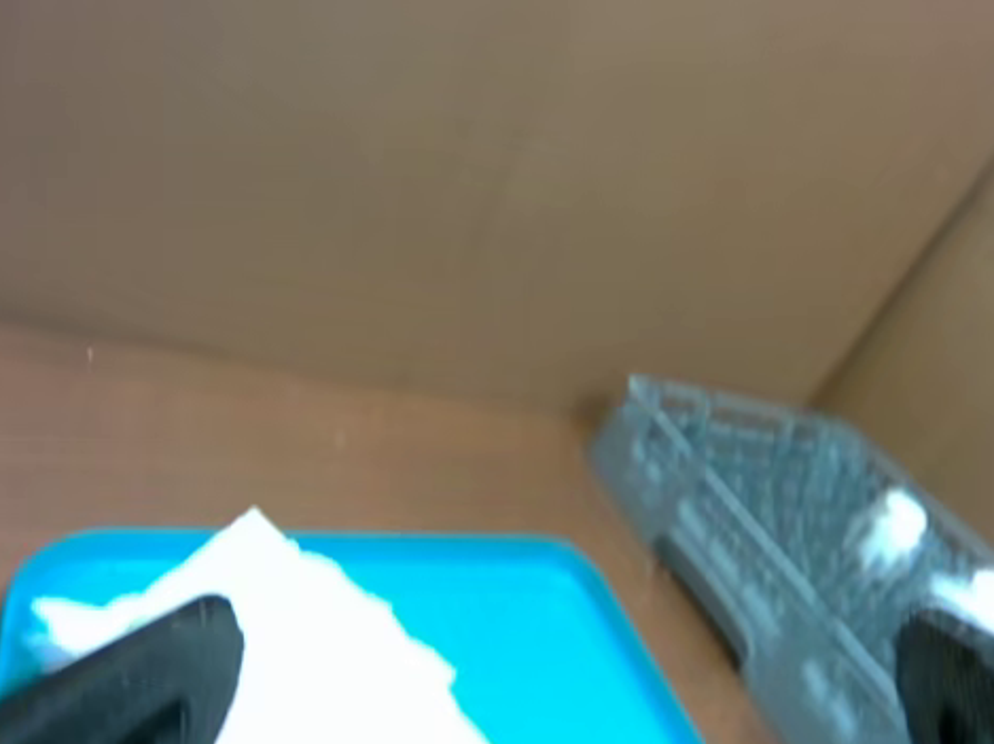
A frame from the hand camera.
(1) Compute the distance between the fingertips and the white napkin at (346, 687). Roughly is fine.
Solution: 35 cm
